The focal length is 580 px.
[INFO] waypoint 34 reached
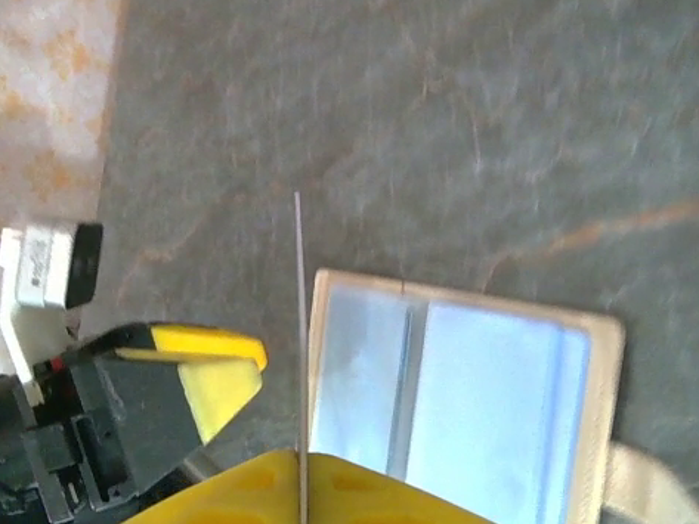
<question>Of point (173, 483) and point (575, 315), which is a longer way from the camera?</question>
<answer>Point (173, 483).</answer>
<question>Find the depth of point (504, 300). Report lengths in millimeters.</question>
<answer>238mm.</answer>
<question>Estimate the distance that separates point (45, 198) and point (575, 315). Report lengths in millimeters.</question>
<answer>628mm.</answer>
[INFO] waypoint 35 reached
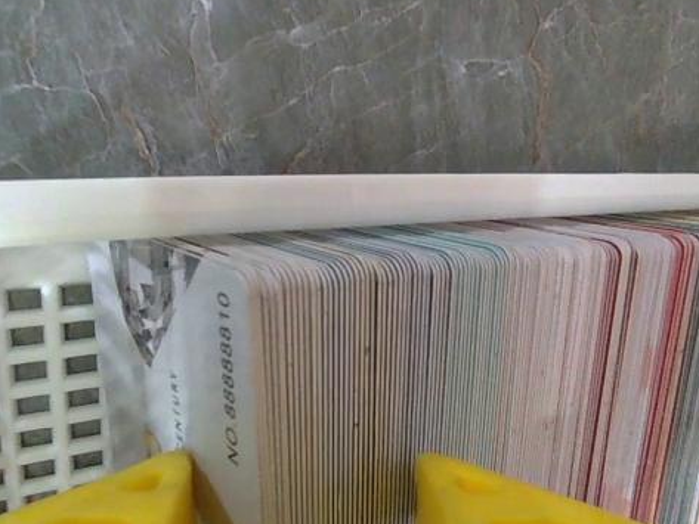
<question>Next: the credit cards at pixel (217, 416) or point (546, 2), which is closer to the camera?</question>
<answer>The credit cards at pixel (217, 416).</answer>
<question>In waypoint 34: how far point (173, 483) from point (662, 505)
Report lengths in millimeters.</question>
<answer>309mm.</answer>
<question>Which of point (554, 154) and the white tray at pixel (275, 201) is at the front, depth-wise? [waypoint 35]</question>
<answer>The white tray at pixel (275, 201).</answer>
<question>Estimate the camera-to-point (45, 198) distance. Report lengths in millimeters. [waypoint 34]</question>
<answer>653mm.</answer>
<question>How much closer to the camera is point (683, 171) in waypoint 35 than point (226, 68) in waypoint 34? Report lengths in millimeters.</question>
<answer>219mm.</answer>
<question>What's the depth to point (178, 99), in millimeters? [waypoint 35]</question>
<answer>114mm.</answer>
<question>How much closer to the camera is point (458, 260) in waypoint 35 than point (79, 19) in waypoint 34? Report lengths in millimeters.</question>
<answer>557mm.</answer>
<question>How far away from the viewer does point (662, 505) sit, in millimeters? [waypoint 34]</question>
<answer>184mm.</answer>
